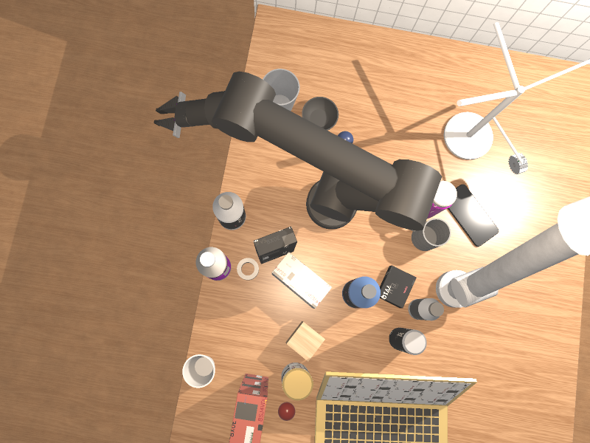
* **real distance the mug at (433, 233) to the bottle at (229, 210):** 0.51 m
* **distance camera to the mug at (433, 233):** 1.25 m
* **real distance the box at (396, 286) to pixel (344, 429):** 0.35 m
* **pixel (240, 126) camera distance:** 0.95 m
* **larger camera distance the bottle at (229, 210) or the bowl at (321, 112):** the bowl
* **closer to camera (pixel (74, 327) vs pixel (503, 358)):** pixel (503, 358)
